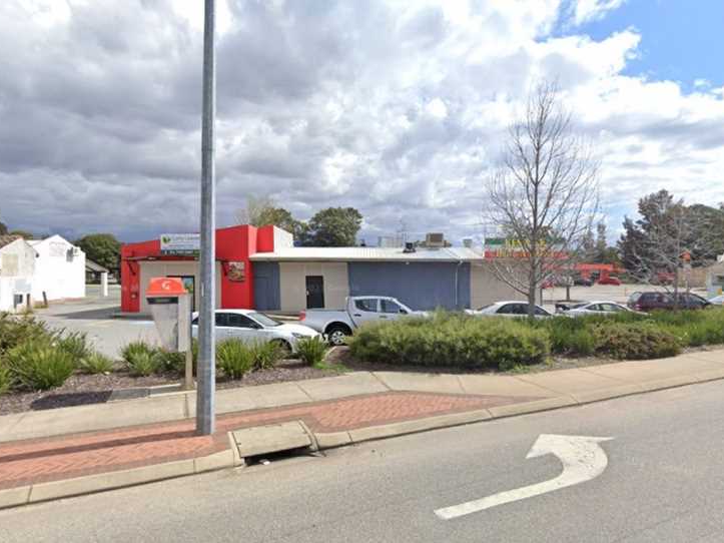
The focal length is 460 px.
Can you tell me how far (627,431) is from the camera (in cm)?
564

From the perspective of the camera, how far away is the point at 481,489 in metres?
4.14

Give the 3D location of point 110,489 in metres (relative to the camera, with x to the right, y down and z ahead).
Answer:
(-2.39, 2.07, 4.45)

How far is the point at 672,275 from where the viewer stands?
17.7 meters

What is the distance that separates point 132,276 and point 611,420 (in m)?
27.3

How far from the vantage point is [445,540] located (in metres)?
3.35

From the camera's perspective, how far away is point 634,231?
6213 centimetres

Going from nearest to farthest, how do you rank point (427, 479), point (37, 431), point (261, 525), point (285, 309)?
point (261, 525)
point (427, 479)
point (37, 431)
point (285, 309)

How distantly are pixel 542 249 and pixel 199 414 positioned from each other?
32.3 feet

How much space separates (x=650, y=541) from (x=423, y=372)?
18.5ft

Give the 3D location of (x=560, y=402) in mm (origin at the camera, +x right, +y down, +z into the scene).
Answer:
(2972, 1961, 6901)

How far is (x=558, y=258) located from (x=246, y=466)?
10254mm

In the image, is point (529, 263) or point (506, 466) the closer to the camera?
point (506, 466)

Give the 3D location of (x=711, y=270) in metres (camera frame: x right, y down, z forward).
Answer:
(44.09, -0.05, 57.79)

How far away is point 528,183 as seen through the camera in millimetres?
12290

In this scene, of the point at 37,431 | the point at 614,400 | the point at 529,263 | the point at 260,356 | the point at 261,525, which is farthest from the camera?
the point at 529,263

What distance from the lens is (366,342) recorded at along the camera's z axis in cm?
962

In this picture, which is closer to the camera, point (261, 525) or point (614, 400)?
point (261, 525)

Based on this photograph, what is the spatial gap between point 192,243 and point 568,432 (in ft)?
76.3

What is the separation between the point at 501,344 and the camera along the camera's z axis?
8.96 m

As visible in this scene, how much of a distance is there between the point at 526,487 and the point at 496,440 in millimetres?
1292

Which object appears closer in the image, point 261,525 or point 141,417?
point 261,525

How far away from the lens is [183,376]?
343 inches
